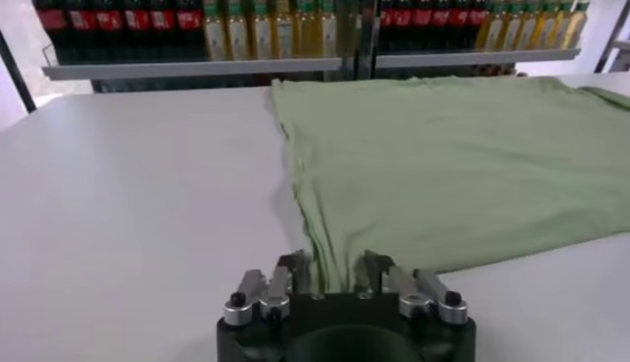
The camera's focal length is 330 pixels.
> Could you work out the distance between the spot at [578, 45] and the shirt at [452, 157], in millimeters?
The direct distance between the spot at [578, 45] and the shirt at [452, 157] works out to 1364 mm.
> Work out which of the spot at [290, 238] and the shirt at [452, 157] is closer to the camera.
Measured from the camera, the closer of the spot at [290, 238] and the shirt at [452, 157] is the spot at [290, 238].
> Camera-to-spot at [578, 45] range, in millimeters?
Judging by eye, the spot at [578, 45] is 1273 mm from the camera.
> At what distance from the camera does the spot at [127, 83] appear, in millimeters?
The z-distance from the camera to the spot at [127, 83] is 1164 mm.
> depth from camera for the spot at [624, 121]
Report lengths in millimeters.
The spot at [624, 121] is at a depth of 474 mm.
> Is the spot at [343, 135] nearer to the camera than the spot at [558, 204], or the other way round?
The nearer to the camera, of the spot at [558, 204] and the spot at [343, 135], is the spot at [558, 204].
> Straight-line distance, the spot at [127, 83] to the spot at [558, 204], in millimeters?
The spot at [127, 83] and the spot at [558, 204] are 1310 mm apart.
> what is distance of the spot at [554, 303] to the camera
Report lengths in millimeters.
Looking through the camera, the spot at [554, 303] is about 220 mm away.
